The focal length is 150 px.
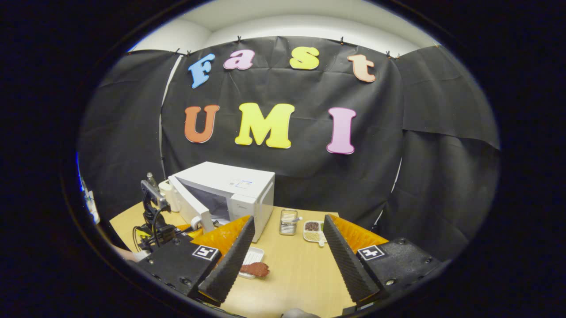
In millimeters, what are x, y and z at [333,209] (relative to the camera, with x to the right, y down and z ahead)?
(330, 362, 874)

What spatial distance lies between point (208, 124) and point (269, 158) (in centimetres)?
52.4

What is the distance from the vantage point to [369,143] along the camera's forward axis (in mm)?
733

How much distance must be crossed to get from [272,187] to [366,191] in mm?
620

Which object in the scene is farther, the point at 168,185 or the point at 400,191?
the point at 400,191

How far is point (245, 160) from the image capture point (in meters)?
0.898

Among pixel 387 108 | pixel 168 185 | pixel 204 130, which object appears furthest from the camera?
pixel 204 130

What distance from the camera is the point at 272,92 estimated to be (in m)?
0.791

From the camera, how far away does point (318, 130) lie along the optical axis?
2.586 ft

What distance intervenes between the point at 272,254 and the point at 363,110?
0.951 meters

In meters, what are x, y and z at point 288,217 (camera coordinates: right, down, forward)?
(0.014, 0.292, 0.619)

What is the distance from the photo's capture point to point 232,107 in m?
0.830

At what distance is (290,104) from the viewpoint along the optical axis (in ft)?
2.610

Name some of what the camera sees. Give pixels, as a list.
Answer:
- counter [292, 274]
- open oven door [194, 205]
- food [255, 268]

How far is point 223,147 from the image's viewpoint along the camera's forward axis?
0.891 metres

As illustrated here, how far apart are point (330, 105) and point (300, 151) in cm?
37.3

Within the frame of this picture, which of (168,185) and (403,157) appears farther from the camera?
(403,157)

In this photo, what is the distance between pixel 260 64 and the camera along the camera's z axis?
73.1 cm
